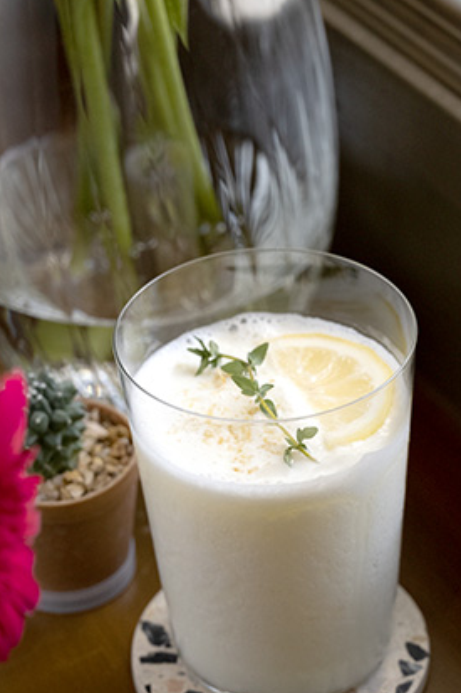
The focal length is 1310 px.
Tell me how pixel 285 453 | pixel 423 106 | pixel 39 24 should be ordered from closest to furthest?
pixel 285 453, pixel 39 24, pixel 423 106

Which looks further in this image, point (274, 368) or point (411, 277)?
point (411, 277)

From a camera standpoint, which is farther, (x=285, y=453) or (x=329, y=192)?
(x=329, y=192)

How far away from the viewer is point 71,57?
22.0 inches

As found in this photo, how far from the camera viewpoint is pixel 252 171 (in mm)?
613

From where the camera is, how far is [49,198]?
24.9 inches

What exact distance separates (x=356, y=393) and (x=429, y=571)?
15 cm

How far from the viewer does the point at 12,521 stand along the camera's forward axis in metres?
0.36

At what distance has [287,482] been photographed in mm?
462

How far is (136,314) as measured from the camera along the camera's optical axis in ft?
1.70

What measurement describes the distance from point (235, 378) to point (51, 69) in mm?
175

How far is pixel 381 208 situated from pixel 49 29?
0.77ft

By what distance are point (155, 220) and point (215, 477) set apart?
7.1 inches

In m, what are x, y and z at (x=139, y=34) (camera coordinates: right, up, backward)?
(-0.04, 0.13, -0.56)

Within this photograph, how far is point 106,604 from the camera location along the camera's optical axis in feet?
1.99

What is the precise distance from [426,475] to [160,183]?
0.20 meters

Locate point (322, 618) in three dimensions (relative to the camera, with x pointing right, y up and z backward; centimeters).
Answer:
(4, -11, -51)

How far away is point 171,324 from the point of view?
1.78 feet

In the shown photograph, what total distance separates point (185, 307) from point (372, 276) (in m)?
0.08

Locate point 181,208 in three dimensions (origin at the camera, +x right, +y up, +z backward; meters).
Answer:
(-0.02, 0.06, -0.61)

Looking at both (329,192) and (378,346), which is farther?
(329,192)

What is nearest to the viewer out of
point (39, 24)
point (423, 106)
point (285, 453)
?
point (285, 453)

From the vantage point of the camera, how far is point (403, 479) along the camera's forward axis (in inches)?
20.2
